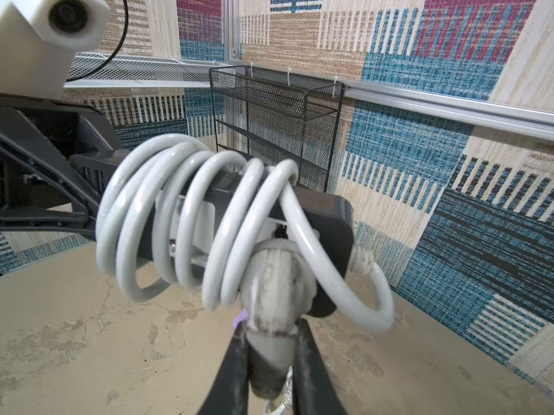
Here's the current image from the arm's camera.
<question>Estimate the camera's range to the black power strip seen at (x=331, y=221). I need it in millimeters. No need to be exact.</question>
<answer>Roughly 101mm</answer>
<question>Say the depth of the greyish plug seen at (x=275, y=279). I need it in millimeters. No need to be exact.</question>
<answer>Roughly 81mm</answer>
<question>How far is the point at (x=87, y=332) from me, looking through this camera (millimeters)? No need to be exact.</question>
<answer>Roughly 410mm</answer>
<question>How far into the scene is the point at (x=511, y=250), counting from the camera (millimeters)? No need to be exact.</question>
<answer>Roughly 409mm</answer>
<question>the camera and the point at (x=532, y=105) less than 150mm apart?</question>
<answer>No</answer>
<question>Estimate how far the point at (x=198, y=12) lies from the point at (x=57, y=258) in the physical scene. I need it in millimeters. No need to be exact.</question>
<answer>Roughly 678mm</answer>
